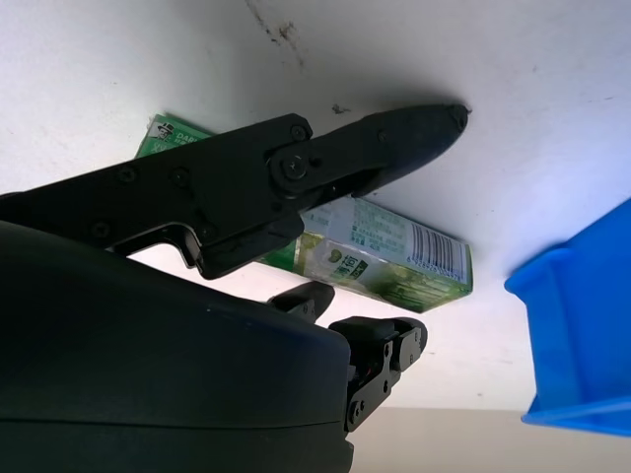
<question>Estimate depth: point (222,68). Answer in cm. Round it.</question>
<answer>about 12 cm</answer>
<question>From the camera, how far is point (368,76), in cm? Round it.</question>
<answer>about 12 cm</answer>
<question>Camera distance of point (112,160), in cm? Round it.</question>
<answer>about 16 cm</answer>
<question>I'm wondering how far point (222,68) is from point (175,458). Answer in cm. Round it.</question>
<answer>about 11 cm</answer>
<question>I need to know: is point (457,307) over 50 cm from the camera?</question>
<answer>no</answer>
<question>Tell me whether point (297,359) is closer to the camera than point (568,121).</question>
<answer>yes</answer>
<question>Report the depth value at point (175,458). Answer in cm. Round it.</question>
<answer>about 6 cm</answer>
